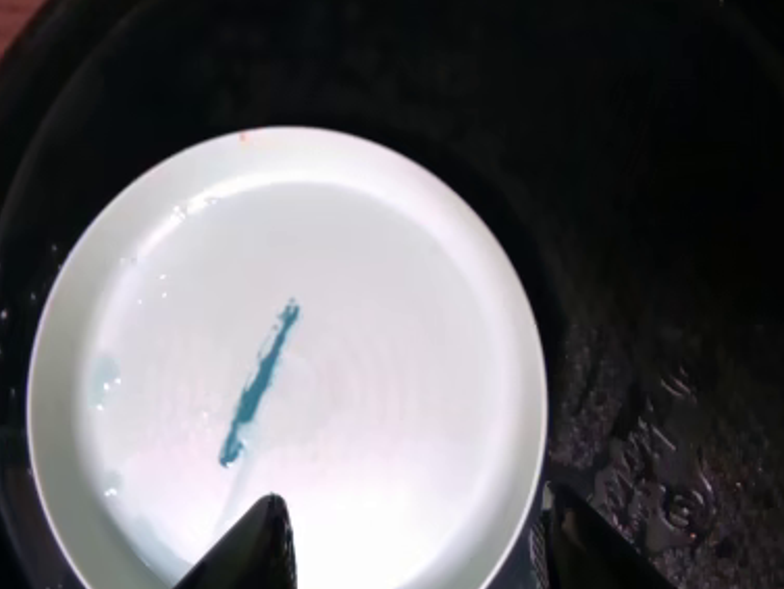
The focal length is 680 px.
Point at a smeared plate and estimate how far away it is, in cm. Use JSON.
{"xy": [290, 350], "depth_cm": 23.9}
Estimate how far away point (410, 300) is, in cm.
23.0
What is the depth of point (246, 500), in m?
0.237
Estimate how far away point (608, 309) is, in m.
0.217
